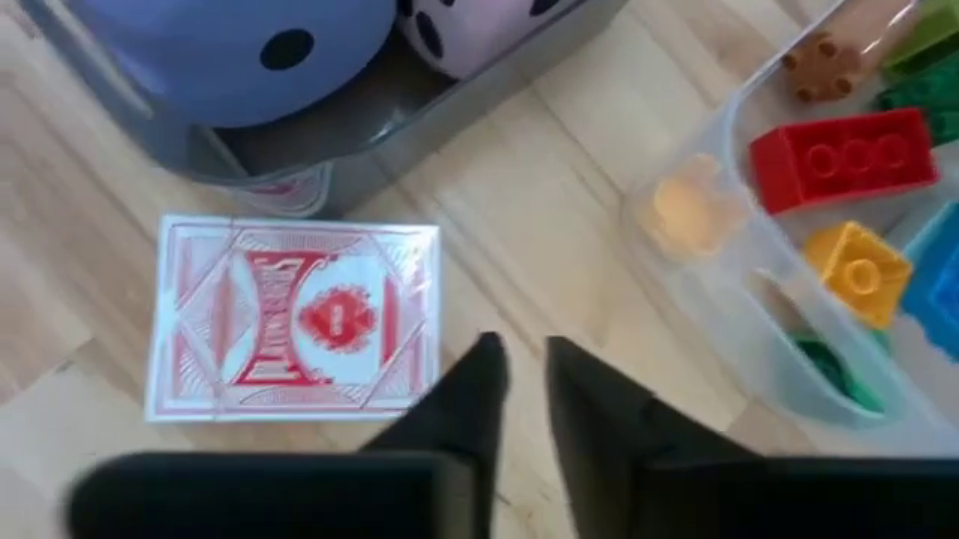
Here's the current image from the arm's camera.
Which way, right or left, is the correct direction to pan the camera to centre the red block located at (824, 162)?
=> right
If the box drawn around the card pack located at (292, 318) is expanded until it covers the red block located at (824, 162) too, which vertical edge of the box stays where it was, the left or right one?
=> left
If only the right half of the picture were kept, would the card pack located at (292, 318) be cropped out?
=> yes
